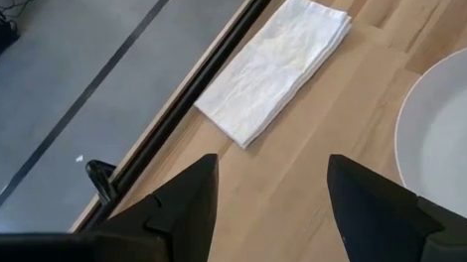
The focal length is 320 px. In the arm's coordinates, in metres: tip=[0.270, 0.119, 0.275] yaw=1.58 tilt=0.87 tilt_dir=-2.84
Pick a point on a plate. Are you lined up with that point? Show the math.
Plate: at (450, 171)
Where the gripper would land if it went straight down: (346, 246)
Offset right in the image ~ 0.121 m
Offset up in the image ~ 0.073 m
Image right, in the arm's axes = (cos(yaw), sin(yaw)) = (cos(1.58), sin(1.58)) = (-0.009, 1.000)
Image up, in the arm's axes = (-sin(yaw), cos(yaw)) = (-1.000, -0.009)
Move = offset right * image right + offset up * image up = 0.121 * (-0.009, 1.000) + 0.073 * (-1.000, -0.009) = (-0.074, 0.120) m
Target = tip + move = (0.270, 0.119) + (-0.074, 0.120) = (0.196, 0.239) m
Distance to move = sqrt((-0.074)**2 + 0.120**2) = 0.141 m
Lined up (within 0.02 m)? 0.141 >= 0.02, so no
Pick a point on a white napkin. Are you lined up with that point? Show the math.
White napkin: at (278, 61)
Where the gripper would land if it went straight down: (346, 246)
Offset right in the image ~ -0.063 m
Offset up in the image ~ 0.251 m
Image right, in the arm's axes = (cos(yaw), sin(yaw)) = (cos(1.58), sin(1.58)) = (-0.009, 1.000)
Image up, in the arm's axes = (-sin(yaw), cos(yaw)) = (-1.000, -0.009)
Move = offset right * image right + offset up * image up = -0.063 * (-0.009, 1.000) + 0.251 * (-1.000, -0.009) = (-0.250, -0.065) m
Target = tip + move = (0.270, 0.119) + (-0.250, -0.065) = (0.020, 0.054) m
Distance to move = sqrt((-0.250)**2 + (-0.065)**2) = 0.258 m
Lined up (within 0.02 m)? 0.258 >= 0.02, so no
